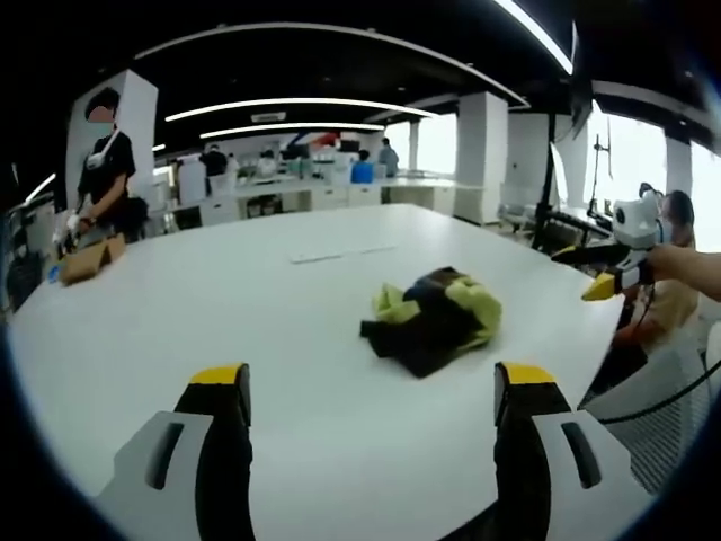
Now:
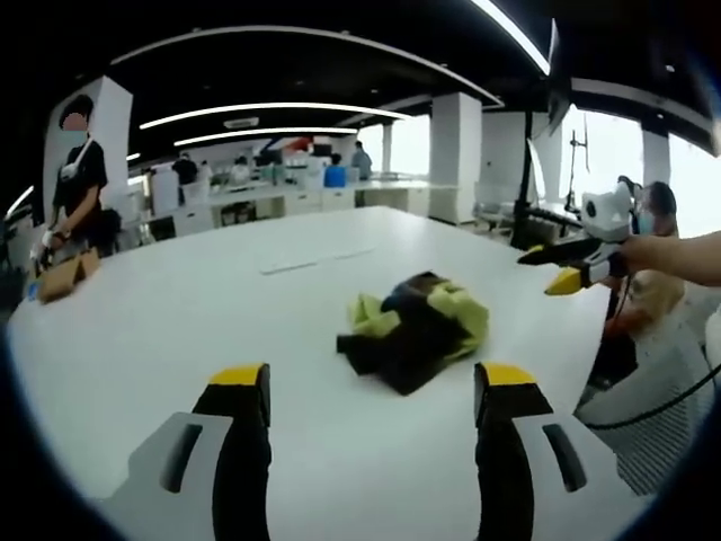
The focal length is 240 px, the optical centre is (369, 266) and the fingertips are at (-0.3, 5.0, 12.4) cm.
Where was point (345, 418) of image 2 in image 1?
[363, 397]
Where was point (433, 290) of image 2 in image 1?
[452, 283]
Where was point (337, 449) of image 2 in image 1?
[353, 424]
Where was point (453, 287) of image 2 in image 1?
[471, 282]
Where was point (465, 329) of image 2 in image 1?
[479, 321]
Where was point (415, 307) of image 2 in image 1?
[435, 299]
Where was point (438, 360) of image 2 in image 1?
[453, 349]
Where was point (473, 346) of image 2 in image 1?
[486, 338]
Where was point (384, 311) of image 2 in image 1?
[406, 300]
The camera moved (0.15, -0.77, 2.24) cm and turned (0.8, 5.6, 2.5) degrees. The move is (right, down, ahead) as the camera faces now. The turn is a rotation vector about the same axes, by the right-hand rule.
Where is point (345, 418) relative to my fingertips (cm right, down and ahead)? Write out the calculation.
Match in image 1: (363, 397)
Lens distortion: too large to triangulate
Estimated depth ≈ 20.3 cm
Right of the camera ≈ -2.5 cm
Down from the camera ≈ 15.2 cm
From the fingertips = (right, down, depth) - fingertips = (-2.5, 15.2, 20.3) - (-0.3, 5.0, 12.4) = (-2.2, 10.2, 7.9) cm
Between the fingers? no
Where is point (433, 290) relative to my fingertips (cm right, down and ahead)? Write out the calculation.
Match in image 1: (452, 283)
Lens distortion: small
Corrected for the turn = (452, 283) rotated by (-0.8, -5.6, -2.5) degrees = (427, 283)
Disparity in y = 283 - 290 = -7 px, too small to triangulate
Estimated depth ≈ 30.8 cm
Right of the camera = (x - centre x) × depth / focal length = (433 - 369) × 30.8 / 240 = 8.2 cm
Down from the camera = (y - centre y) × depth / focal length = (290 - 266) × 30.8 / 240 = 3.1 cm
From the fingertips = (right, down, depth) - fingertips = (8.2, 3.1, 30.8) - (-0.3, 5.0, 12.4) = (8.5, -1.9, 18.4) cm
Between the fingers? no
